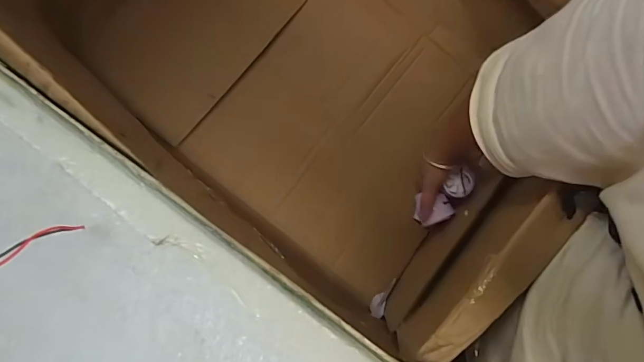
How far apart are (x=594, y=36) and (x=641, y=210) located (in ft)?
0.312

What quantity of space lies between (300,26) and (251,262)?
22.75 inches

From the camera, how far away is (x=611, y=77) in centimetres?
21.0

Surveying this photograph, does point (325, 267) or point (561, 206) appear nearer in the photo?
point (561, 206)

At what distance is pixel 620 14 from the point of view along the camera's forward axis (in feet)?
0.636

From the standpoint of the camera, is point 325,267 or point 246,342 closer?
point 246,342

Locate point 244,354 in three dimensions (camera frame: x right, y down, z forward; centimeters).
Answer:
(-3.2, 7.2, 16.5)

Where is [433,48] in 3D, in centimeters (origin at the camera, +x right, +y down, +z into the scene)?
(19.7, -23.5, 70.7)

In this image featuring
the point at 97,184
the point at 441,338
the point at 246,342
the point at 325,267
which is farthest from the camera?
the point at 325,267

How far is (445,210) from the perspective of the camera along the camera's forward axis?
61.5 centimetres

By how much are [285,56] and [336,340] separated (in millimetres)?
578

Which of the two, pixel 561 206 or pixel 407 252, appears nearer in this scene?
pixel 561 206

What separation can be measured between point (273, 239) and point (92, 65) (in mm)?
360

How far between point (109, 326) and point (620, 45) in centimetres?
27.4

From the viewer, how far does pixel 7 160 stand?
0.645ft

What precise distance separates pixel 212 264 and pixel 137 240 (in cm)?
3.8

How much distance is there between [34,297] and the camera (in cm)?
17.8

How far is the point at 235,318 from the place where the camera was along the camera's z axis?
0.560 ft

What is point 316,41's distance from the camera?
2.248ft

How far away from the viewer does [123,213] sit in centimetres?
19.1

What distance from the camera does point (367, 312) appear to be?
637 millimetres

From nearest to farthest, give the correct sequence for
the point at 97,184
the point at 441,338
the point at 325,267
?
the point at 97,184, the point at 441,338, the point at 325,267

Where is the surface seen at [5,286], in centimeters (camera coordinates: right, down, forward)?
(-14.1, 4.7, 17.8)
